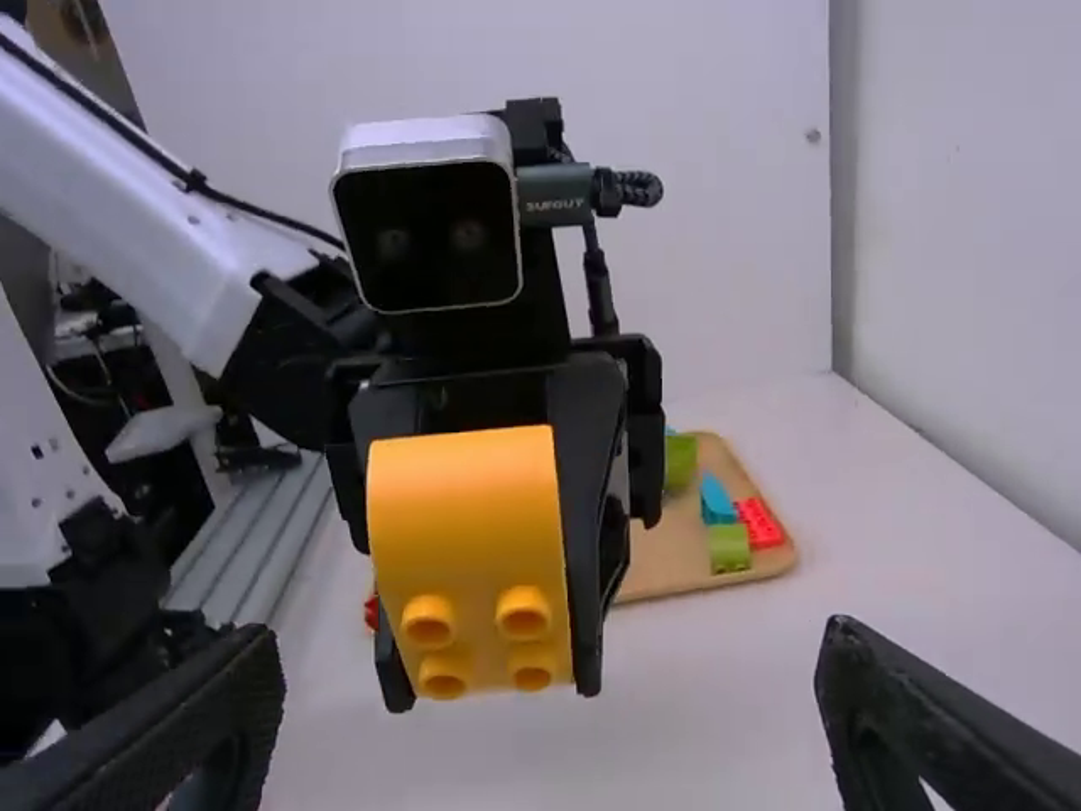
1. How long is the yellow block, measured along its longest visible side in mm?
49mm
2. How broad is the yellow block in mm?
31mm
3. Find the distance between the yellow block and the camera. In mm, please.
107mm
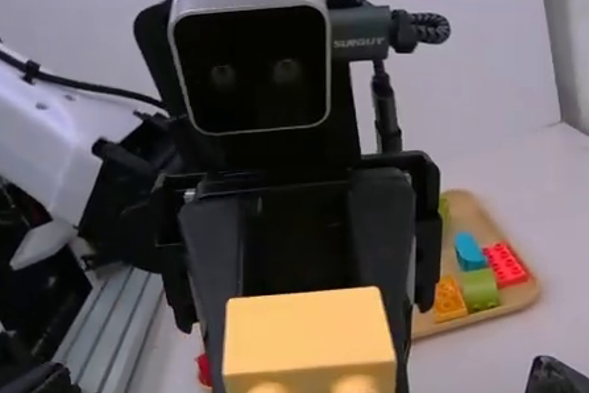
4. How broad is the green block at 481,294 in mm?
33mm
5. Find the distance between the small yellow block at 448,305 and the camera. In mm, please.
521mm
